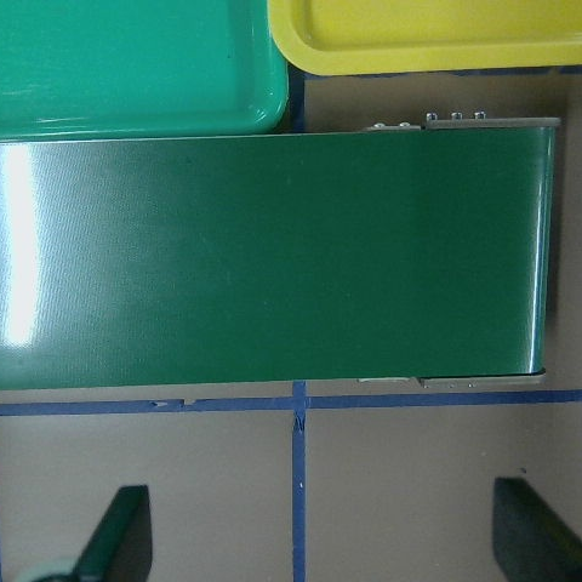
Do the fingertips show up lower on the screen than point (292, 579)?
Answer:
no
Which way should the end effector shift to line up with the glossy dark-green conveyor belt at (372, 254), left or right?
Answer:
right
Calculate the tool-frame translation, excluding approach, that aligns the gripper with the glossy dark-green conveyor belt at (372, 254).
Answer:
right: 45 millimetres, then up: 60 millimetres
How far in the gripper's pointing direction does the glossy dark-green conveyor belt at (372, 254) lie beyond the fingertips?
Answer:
185 millimetres
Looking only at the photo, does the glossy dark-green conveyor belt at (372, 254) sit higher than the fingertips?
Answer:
yes
